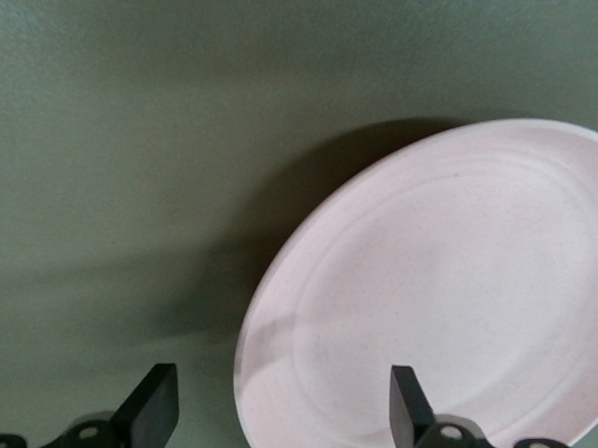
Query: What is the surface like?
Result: A plain grey-green surface
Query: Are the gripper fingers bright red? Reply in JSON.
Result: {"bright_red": false, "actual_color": "black"}
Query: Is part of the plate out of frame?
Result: Yes, it's cut off.
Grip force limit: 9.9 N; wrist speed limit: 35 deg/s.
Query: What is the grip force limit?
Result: 9.9 N
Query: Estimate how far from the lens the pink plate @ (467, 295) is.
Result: 0.207 meters
